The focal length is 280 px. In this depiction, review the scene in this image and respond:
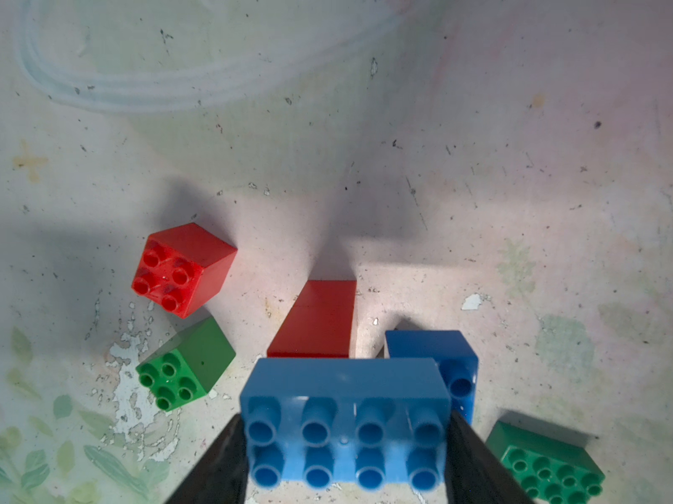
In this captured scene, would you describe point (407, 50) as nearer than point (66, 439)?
Yes

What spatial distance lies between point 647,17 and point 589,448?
23.8cm

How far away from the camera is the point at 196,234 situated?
0.568 ft

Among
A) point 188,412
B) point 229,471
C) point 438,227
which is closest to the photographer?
point 229,471

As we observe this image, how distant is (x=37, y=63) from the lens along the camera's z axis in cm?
17.3

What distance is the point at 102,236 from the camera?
19.4 centimetres

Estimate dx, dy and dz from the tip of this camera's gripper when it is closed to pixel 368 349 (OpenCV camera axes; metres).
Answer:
(0.020, 0.008, 0.097)

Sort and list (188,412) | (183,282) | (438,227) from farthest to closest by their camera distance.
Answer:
(188,412) > (438,227) > (183,282)

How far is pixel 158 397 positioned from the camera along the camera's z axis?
165 mm

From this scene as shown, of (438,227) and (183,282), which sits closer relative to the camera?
(183,282)

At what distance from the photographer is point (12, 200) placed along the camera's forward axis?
19.5cm

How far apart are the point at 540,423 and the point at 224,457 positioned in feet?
0.700

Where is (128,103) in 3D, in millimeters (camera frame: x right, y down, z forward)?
(-123, -82, 172)

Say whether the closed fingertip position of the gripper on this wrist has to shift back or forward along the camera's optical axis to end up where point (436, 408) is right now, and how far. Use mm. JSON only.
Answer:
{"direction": "back", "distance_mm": 20}

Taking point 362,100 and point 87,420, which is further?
point 87,420

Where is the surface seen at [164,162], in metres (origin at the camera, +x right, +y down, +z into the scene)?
(-0.105, -0.051, 0.177)

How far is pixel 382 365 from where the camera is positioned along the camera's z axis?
0.277 feet

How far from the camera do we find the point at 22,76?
0.175 m

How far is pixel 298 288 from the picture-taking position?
18.5 centimetres

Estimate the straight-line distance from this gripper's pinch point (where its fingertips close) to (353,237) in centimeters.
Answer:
10.1

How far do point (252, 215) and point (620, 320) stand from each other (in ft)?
0.760

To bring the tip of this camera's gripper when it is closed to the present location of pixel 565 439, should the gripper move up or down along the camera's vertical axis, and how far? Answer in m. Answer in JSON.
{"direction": "down", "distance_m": 0.067}

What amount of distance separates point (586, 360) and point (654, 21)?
172mm

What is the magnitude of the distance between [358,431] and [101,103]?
8.57 inches

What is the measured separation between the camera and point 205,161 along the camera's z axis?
0.174m

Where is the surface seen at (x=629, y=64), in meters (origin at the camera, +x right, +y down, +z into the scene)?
(0.144, -0.086, 0.141)

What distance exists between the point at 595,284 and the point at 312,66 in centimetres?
19.9
